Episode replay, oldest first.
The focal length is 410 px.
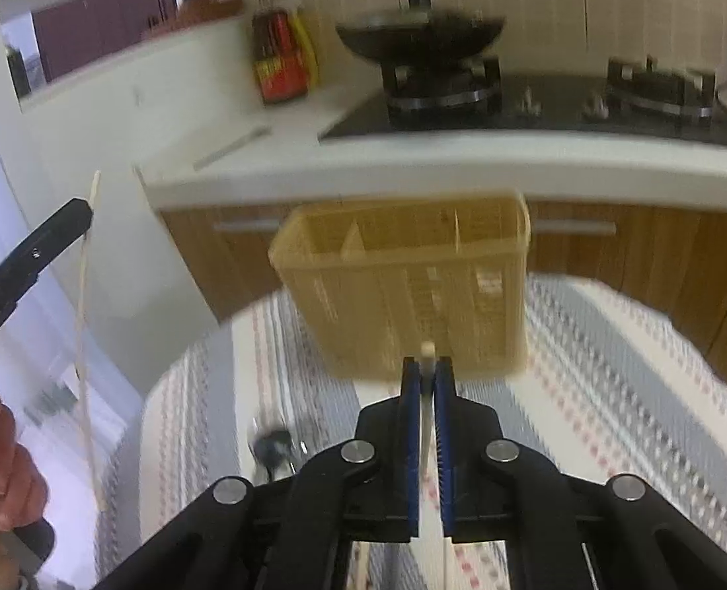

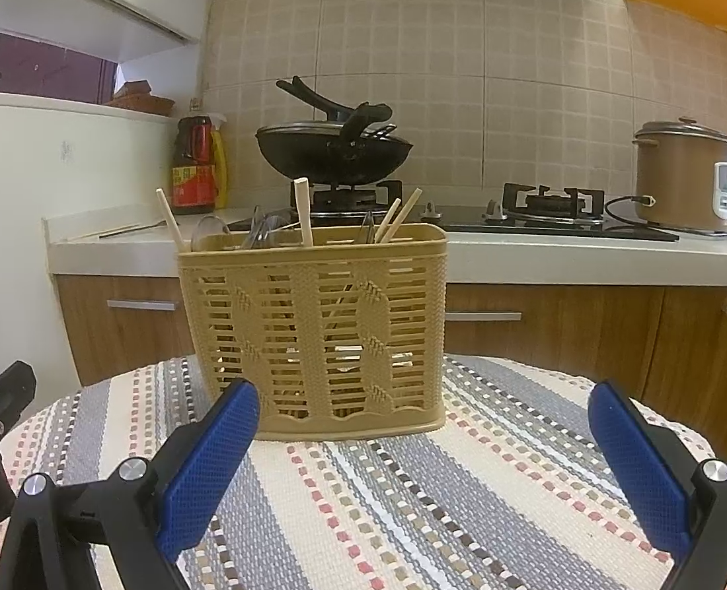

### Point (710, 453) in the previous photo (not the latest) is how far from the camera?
211 millimeters

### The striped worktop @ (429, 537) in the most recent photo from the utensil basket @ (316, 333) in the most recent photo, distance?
144 millimeters

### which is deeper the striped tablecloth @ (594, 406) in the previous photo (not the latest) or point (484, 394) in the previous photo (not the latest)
Point (484, 394) in the previous photo (not the latest)

